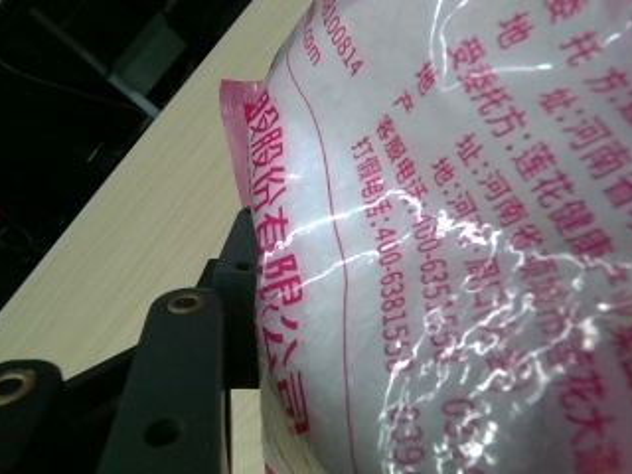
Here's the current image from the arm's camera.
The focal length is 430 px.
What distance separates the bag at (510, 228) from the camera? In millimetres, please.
64 mm
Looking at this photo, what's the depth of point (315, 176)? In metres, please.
0.083 m
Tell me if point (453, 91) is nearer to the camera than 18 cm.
yep
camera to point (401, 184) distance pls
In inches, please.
2.9 in
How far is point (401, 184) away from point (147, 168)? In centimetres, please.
37.8 cm
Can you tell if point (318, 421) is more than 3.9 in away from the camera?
nope
